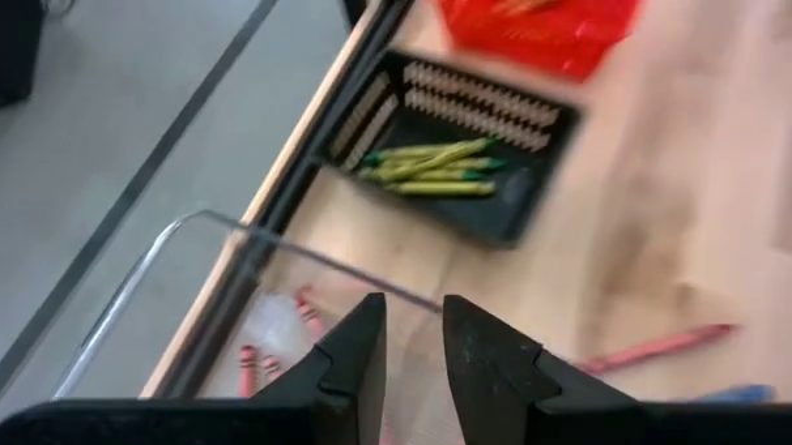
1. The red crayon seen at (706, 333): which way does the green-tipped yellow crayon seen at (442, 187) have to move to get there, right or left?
Right.
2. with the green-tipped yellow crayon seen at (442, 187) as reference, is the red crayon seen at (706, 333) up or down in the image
Down.
